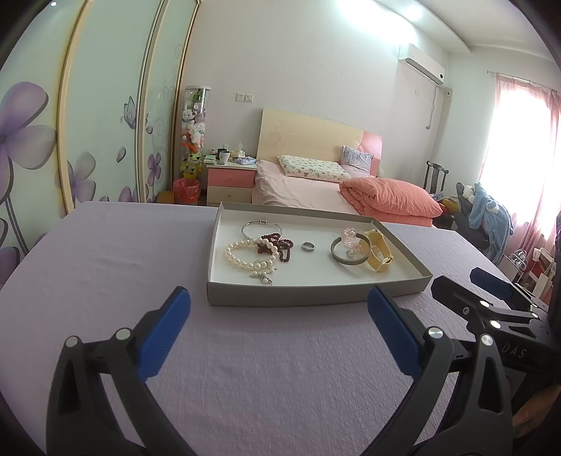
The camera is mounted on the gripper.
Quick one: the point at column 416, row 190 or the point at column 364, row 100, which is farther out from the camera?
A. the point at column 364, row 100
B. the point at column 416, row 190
A
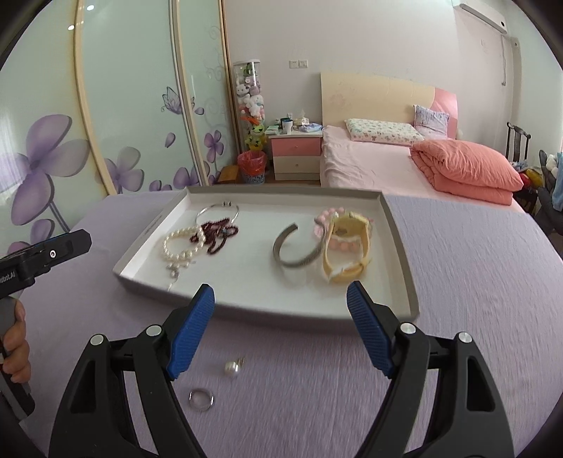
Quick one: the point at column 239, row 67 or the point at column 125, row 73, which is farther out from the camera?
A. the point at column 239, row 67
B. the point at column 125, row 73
A
